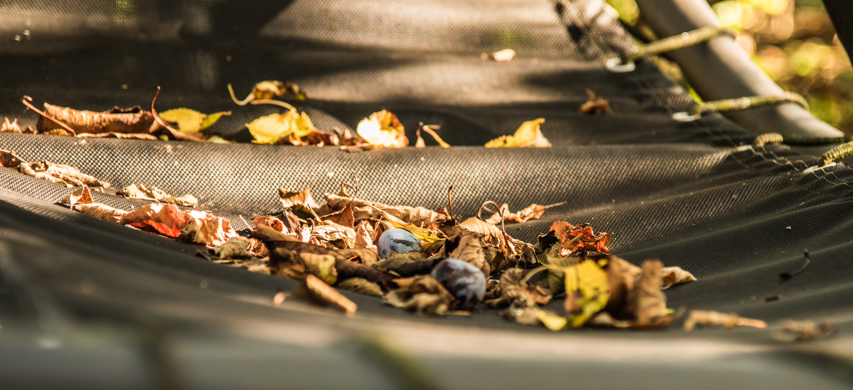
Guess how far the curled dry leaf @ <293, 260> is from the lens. roughly 38.7 cm
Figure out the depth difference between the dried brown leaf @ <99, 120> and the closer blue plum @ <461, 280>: roughly 22.7 cm
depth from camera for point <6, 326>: roughly 25.2 cm
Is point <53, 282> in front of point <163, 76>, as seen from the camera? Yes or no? yes
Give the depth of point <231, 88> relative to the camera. roughly 73.4 cm
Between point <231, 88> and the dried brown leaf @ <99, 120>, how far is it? roughly 16.8 cm
